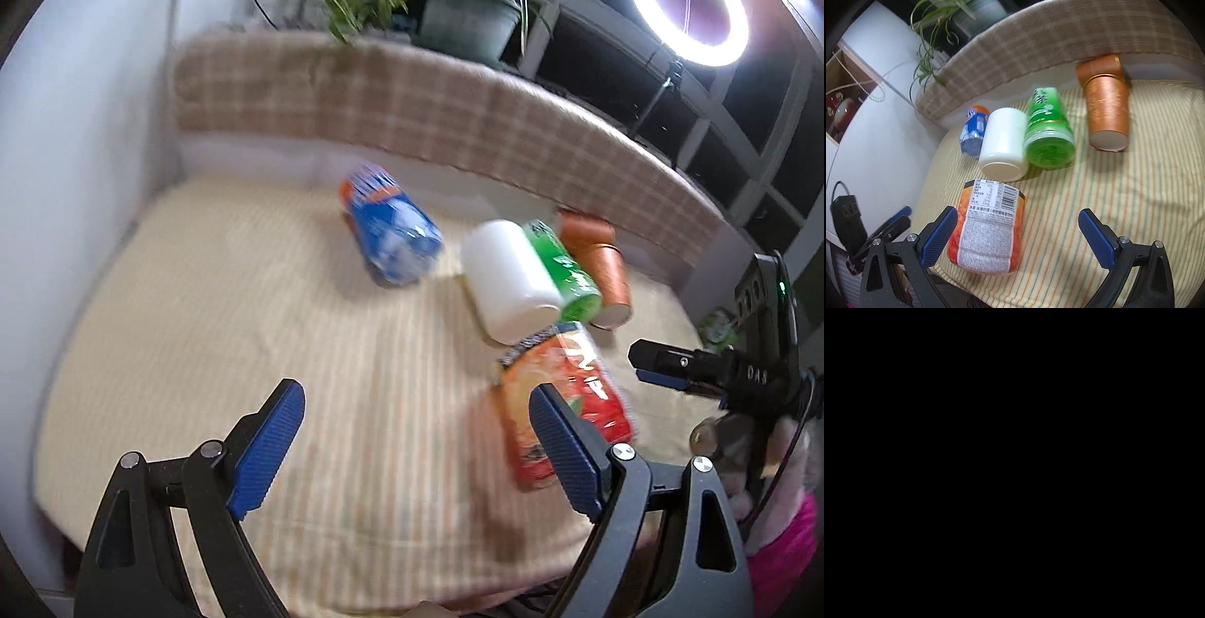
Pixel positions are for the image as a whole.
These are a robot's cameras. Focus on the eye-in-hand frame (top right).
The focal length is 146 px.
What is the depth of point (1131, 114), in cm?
16.4
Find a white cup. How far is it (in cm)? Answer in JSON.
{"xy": [1003, 142], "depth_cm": 18.9}
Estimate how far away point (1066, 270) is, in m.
0.124
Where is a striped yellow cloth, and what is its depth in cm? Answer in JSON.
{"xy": [1098, 200], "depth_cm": 14.7}
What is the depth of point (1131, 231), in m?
0.107
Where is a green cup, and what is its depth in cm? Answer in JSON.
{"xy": [1047, 133], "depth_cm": 15.6}
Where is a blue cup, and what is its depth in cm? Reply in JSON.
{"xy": [973, 128], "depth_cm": 28.0}
